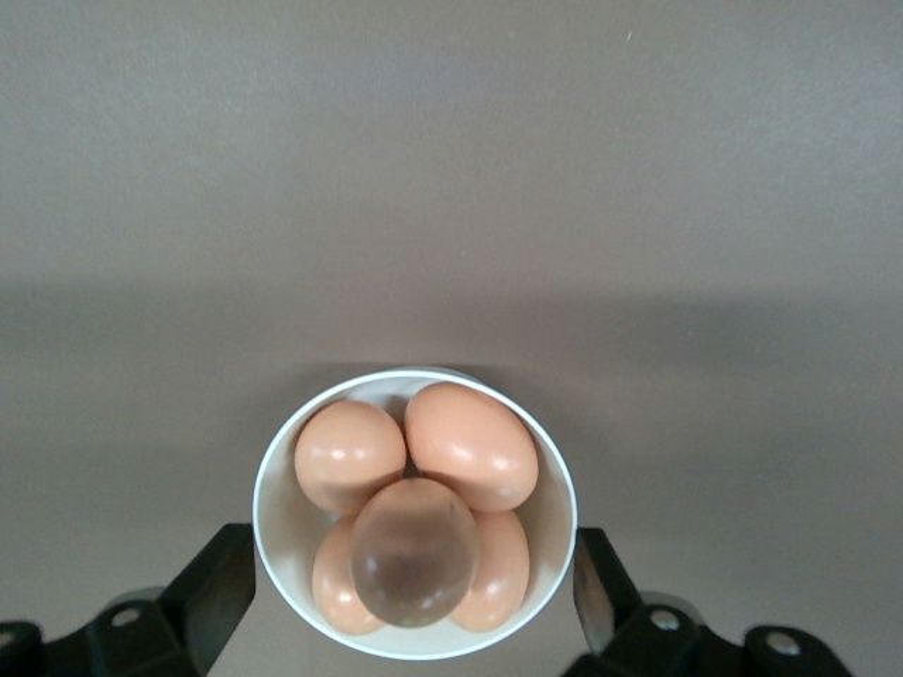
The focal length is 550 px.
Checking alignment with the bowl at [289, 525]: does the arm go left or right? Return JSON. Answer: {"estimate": "left"}
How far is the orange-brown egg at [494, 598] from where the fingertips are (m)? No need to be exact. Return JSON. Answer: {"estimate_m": 0.05}
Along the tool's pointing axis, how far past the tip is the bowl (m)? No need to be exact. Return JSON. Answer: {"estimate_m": 0.04}
